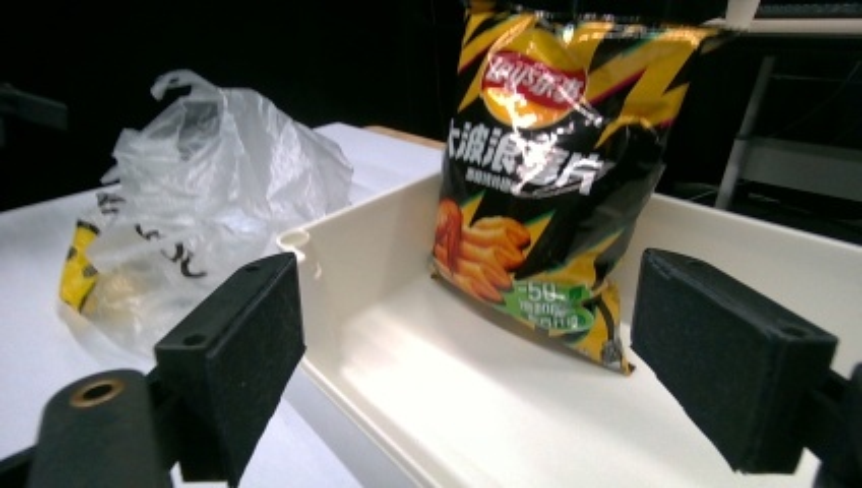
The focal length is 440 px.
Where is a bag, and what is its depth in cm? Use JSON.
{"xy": [228, 173], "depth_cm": 30.7}
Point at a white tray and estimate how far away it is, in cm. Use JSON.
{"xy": [482, 407], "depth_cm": 24.6}
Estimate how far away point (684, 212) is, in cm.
26.4
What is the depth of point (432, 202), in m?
0.329
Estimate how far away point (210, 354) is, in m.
0.062
